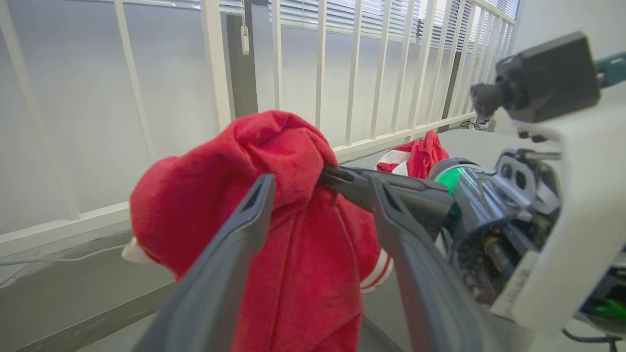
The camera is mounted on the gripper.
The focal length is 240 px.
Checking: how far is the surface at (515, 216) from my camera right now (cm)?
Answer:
10.9cm
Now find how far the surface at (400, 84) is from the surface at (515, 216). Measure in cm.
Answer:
131.5cm
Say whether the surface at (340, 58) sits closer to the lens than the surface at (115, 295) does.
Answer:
nope
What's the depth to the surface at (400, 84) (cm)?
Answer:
127.8cm
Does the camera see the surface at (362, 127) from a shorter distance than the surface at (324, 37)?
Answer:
nope
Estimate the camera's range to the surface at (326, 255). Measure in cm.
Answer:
12.6cm
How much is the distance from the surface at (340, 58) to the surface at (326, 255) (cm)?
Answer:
109.5cm
